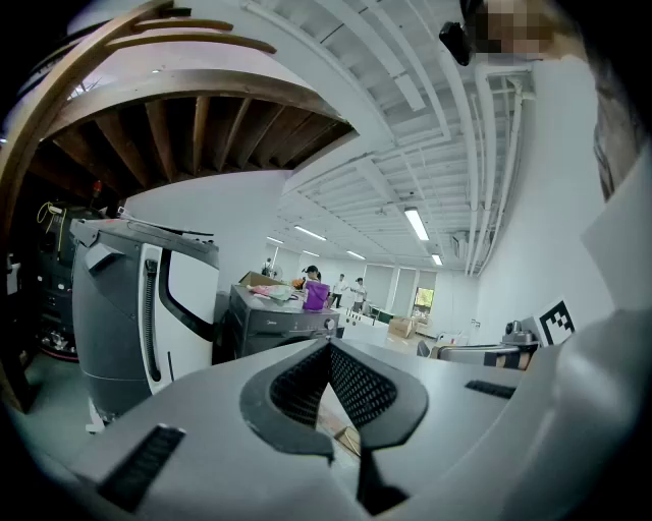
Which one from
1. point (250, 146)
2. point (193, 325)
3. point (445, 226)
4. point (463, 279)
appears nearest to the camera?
point (193, 325)

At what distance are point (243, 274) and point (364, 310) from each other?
3880 millimetres

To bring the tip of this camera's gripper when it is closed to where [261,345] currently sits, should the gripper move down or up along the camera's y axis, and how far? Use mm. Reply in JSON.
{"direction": "down", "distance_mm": 326}

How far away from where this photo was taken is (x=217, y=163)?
1.273 meters

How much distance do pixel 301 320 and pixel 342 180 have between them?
2.214 m

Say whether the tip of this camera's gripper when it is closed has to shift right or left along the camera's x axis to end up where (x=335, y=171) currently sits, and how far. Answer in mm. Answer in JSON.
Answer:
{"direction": "right", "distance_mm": 110}

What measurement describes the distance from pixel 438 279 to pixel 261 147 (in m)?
5.484

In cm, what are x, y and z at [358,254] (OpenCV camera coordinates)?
(103.6, -25.1, 493.9)

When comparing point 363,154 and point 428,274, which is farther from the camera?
point 428,274

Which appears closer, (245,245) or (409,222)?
(245,245)

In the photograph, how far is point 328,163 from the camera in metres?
1.658

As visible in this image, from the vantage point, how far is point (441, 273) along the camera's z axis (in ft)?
13.985

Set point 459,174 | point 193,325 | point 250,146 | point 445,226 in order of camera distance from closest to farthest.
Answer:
1. point 193,325
2. point 250,146
3. point 459,174
4. point 445,226

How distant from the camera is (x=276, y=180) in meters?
2.000

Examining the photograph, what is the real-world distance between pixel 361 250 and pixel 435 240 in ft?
7.827

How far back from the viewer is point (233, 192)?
1.612m

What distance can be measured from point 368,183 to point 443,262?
12.344 ft

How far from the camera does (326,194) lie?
2.759m

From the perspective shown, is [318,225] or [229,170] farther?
[318,225]

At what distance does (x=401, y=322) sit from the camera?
431.4 centimetres

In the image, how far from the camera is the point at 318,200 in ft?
10.061

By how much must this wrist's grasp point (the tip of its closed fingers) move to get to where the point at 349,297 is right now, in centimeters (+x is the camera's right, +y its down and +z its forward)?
(71.7, 102.5, 450.3)

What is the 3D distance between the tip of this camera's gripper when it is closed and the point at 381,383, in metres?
0.055

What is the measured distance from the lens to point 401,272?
4735 mm

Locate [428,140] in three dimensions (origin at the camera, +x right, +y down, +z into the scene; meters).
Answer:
(0.848, -1.015, 0.940)

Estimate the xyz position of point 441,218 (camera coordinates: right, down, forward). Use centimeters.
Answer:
(206.9, -79.8, 233.1)

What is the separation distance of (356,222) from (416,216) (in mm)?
1721
